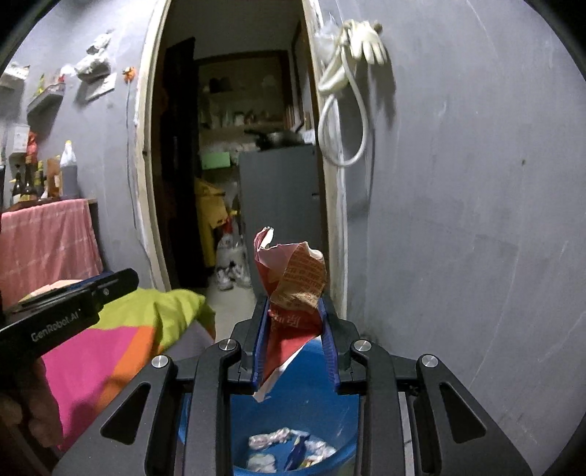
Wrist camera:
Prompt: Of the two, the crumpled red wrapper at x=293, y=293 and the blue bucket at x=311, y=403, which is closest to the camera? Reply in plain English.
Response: The closer one is the crumpled red wrapper.

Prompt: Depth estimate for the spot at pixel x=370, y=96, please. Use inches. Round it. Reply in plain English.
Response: Estimated at 24 in.

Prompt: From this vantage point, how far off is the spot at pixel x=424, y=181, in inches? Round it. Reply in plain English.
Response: Roughly 18 in from the viewpoint.

